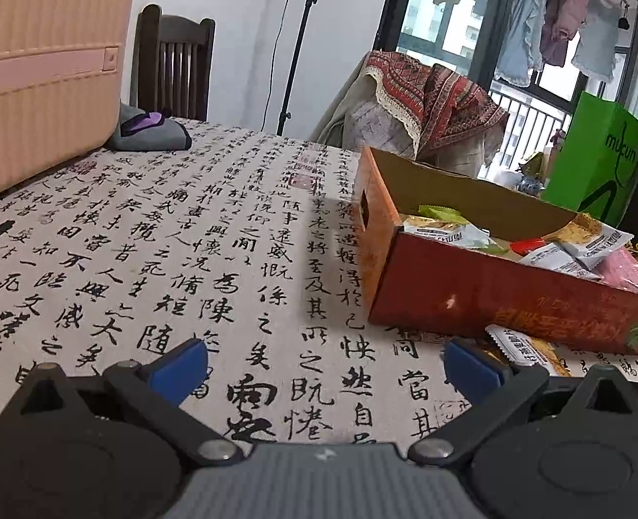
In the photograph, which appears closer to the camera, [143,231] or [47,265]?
[47,265]

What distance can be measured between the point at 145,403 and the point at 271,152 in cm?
51.9

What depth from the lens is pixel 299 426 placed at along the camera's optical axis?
16.7 cm

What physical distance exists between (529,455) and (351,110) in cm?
120.3

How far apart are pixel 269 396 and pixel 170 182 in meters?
0.28

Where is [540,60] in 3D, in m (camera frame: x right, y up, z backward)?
(1.595, 1.422, -2.045)

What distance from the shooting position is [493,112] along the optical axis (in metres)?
1.09

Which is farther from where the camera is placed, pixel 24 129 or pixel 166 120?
pixel 166 120

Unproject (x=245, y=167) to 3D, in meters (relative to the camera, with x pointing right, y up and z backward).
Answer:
(-0.096, 0.118, -0.465)

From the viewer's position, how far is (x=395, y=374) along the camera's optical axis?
210 millimetres

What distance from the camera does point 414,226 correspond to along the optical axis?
30.4cm

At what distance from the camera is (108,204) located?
304 mm

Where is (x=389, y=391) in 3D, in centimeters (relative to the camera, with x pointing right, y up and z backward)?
(4.0, -7.5, -19.8)

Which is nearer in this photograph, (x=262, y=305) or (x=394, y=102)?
(x=262, y=305)

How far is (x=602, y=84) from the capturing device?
253.0 cm

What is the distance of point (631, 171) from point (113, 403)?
2.701 feet

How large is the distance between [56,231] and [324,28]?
5.466 ft

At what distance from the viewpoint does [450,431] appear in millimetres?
65

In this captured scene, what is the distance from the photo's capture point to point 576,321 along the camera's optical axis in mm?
244

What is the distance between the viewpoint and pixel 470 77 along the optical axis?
181.9 centimetres

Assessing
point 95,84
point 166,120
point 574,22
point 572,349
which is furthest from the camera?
point 574,22

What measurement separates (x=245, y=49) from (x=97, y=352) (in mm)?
1667

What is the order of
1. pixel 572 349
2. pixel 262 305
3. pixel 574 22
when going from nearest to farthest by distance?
pixel 262 305
pixel 572 349
pixel 574 22
